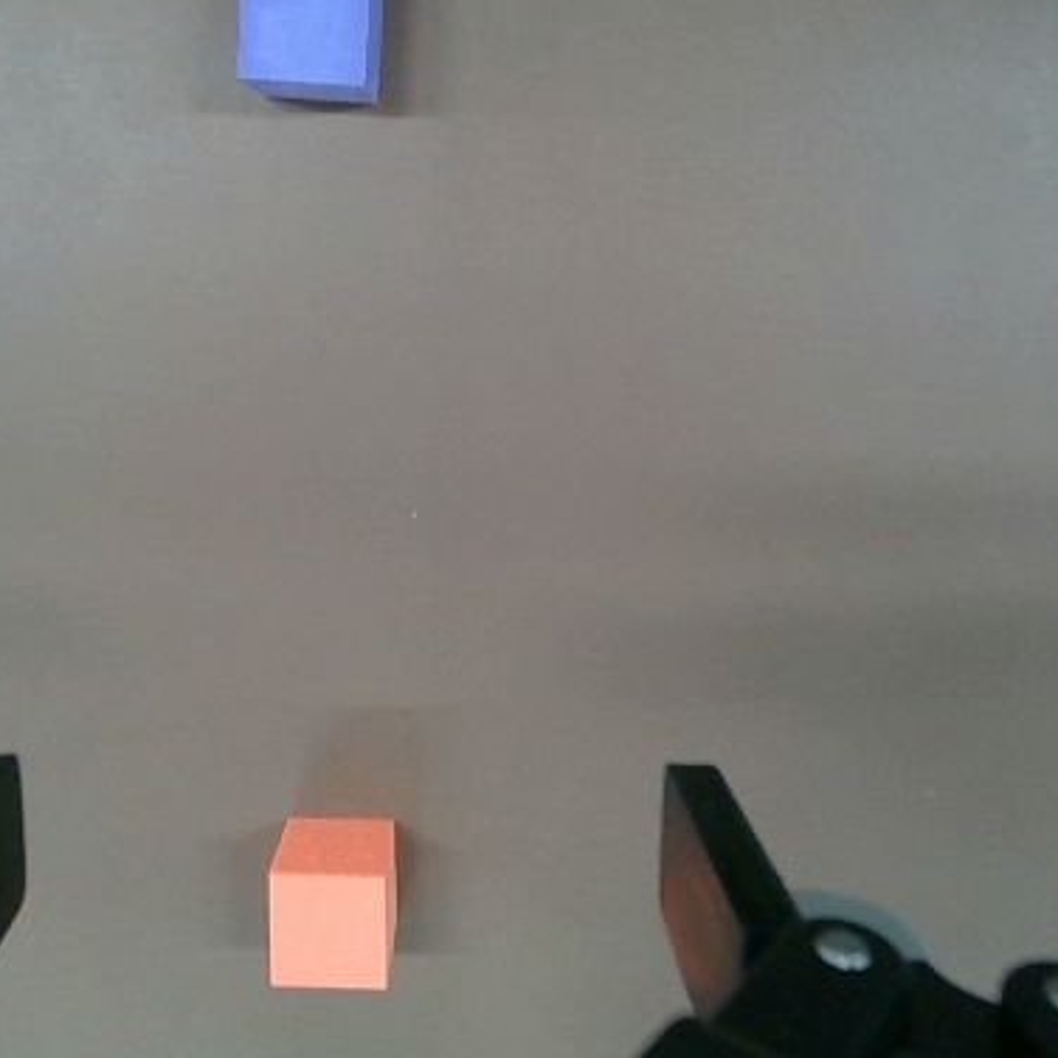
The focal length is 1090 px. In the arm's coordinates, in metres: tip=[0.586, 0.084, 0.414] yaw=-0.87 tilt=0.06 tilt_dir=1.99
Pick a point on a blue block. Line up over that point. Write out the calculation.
Blue block: at (313, 1)
Going straight down, the gripper lands at: (443, 422)
Offset right in the picture ~ -0.055 m
Offset up in the picture ~ 0.203 m
Picture right, in the arm's axes = (cos(yaw), sin(yaw)) = (cos(-0.87), sin(-0.87)) = (0.645, -0.764)
Picture up, in the arm's axes = (-sin(yaw), cos(yaw)) = (0.764, 0.645)
Move = offset right * picture right + offset up * picture up = -0.055 * (0.645, -0.764) + 0.203 * (0.764, 0.645) = (0.120, 0.173) m
Target = tip + move = (0.586, 0.084) + (0.120, 0.173) = (0.706, 0.257) m
Length of the move = sqrt(0.120**2 + 0.173**2) = 0.211 m
Lined up already (within 0.02 m)? 0.211 >= 0.02, so no
